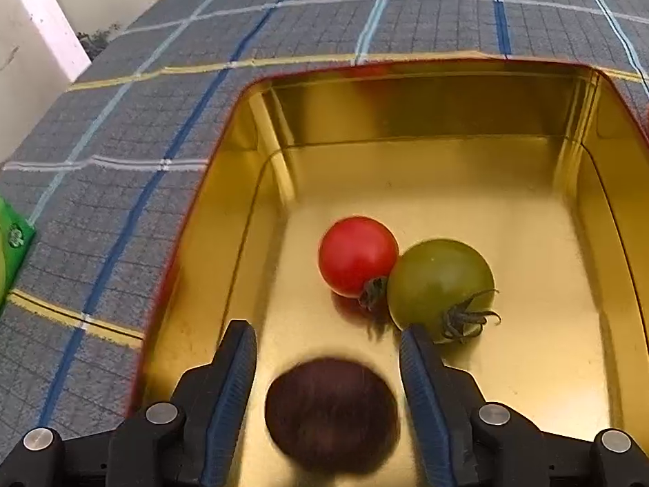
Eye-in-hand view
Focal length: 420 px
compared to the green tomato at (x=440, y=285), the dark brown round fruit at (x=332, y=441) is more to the left in this shot.
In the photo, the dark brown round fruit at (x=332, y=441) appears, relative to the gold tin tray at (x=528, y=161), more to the left.
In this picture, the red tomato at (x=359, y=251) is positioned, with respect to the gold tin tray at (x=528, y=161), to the left.
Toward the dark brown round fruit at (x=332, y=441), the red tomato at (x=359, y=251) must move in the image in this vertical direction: down.
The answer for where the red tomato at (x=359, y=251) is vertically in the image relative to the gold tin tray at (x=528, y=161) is down.
